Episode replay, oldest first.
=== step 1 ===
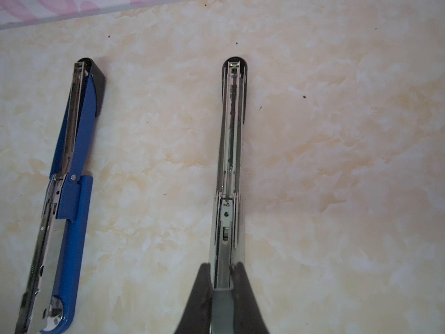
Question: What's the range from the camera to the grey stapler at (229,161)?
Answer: It's about 0.18 m away.

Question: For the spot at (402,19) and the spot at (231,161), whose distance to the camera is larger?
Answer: The spot at (402,19) is further away.

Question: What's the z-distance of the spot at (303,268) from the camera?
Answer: Somewhere near 0.18 m.

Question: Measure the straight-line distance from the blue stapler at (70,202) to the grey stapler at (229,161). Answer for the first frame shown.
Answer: I get 0.18 m.

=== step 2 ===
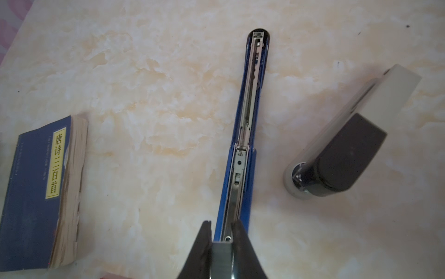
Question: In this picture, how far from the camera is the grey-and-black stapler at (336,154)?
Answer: Depth: 0.11 m.

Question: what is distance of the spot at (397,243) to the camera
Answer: Around 0.14 m.

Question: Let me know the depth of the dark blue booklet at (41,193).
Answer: The camera is 0.22 m from the dark blue booklet at (41,193).

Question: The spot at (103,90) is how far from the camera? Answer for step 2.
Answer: That's 0.26 m.

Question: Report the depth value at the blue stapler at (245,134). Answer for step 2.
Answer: Close to 0.17 m.

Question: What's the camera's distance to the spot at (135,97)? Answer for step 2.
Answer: Somewhere near 0.24 m.

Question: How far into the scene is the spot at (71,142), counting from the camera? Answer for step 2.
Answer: Maybe 0.22 m.

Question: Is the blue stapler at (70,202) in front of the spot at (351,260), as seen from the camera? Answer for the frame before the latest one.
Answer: No

